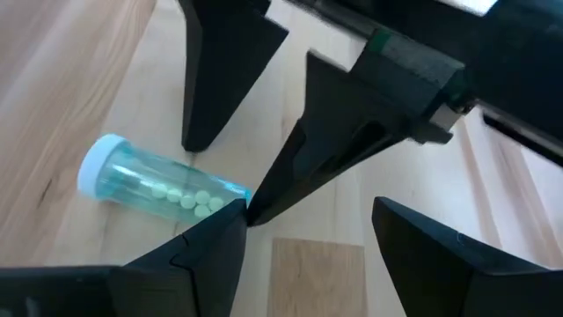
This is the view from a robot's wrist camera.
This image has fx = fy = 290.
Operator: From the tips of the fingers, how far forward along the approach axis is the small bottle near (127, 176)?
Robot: 12 mm
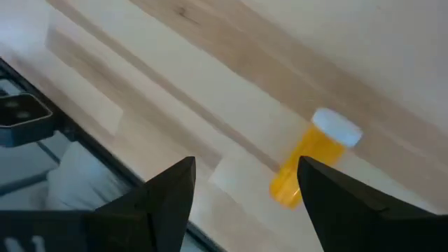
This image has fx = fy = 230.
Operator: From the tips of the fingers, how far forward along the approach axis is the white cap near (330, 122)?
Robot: 28 mm
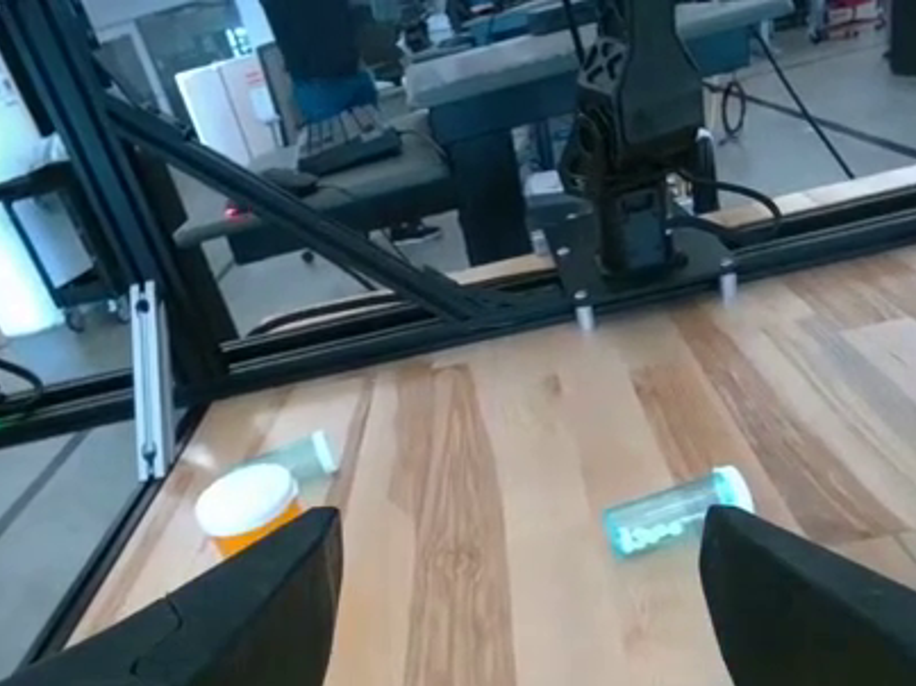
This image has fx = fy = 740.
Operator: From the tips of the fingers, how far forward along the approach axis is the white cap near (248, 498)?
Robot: 199 mm
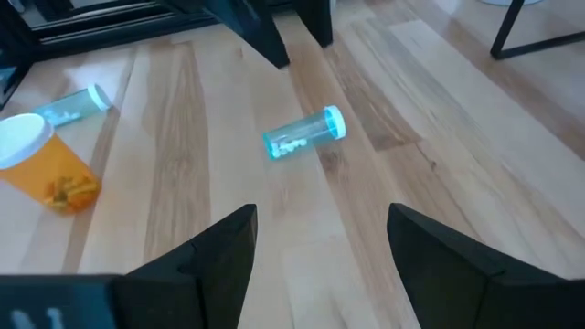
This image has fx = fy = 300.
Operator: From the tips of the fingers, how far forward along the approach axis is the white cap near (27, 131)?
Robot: 88 mm
